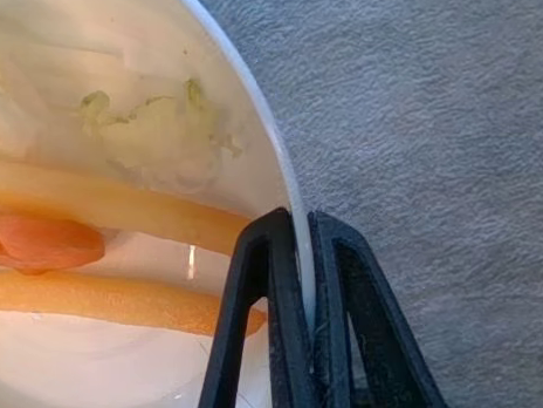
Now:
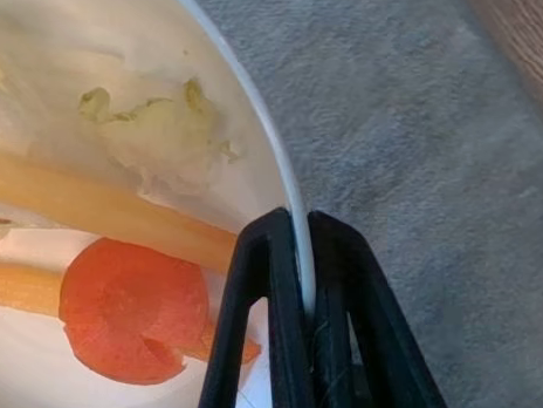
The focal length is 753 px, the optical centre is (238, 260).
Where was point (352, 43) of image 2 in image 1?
[484, 171]
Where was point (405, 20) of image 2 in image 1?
[538, 148]
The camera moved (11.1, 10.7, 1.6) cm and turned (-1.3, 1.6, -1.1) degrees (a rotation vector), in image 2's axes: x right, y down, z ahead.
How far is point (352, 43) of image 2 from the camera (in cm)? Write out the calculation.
Same point in image 1: (484, 171)
Lens distortion: small
With the camera's turn undone = (484, 171) rotated by (1.3, -1.6, 1.1) degrees = (463, 159)
Shift in y = 159 - 43 = 116 px
Pixels from centre = 159 - 260 = -101 px
Depth = (focal length * move down - pixels from centre * move ahead) / shift = (753 * 10.7 - (-101) * 1.6) / 116 = (8057.1 - (-161.6)) / 116 = 8218.7 / 116 = 70.9 cm
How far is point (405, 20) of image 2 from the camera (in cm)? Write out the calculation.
Same point in image 1: (538, 148)
Lens distortion: small
With the camera's turn undone = (538, 148) rotated by (1.3, -1.6, 1.1) degrees = (517, 137)
Shift in y = 137 - 20 = 117 px
Pixels from centre = 137 - 260 = -123 px
Depth = (focal length * move down - pixels from centre * move ahead) / shift = (753 * 10.7 - (-123) * 1.6) / 117 = (8057.1 - (-196.8)) / 117 = 8253.9 / 117 = 70.5 cm
